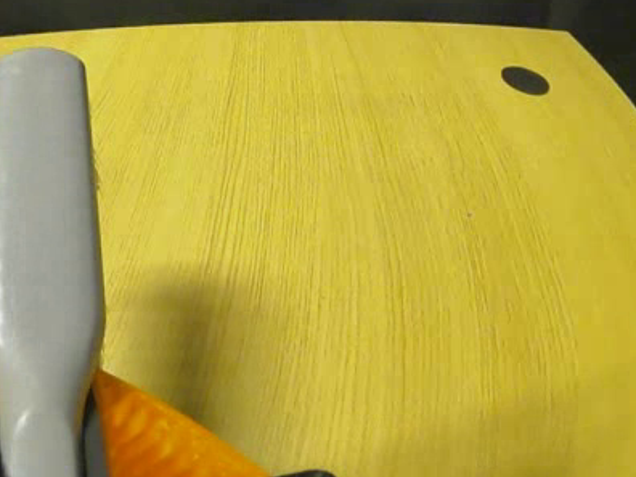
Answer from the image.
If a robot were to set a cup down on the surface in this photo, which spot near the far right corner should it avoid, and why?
It should avoid the dark round spot, since it may be a hole and the cup could tip.
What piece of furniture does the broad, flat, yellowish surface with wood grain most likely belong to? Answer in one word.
Table
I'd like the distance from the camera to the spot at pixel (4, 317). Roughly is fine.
103 millimeters
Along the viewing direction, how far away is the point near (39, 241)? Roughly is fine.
114 millimeters
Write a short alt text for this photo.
Gripper over a bare wood-grain tabletop
